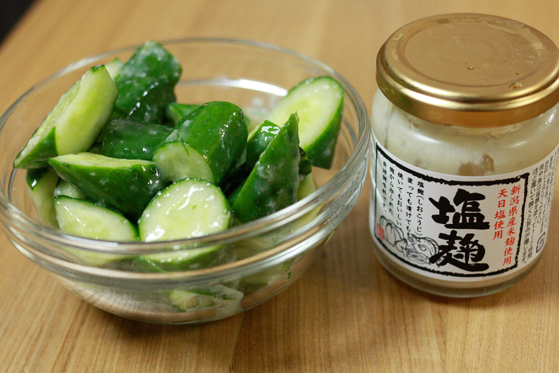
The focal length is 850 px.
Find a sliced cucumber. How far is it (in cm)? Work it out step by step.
Pixel: (111, 181)
Endpoints: (48, 162), (160, 189)
Size in pixels = sqrt((160 - 48)^2 + (189 - 162)^2) = 115 px
True size ≈ 4.3 cm
Distance = focal length * true size / size in pixels = 850 * 4.3 / 115 = 31.8 cm
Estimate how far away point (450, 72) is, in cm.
30.3
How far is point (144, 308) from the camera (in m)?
0.319
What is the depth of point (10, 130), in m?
0.372
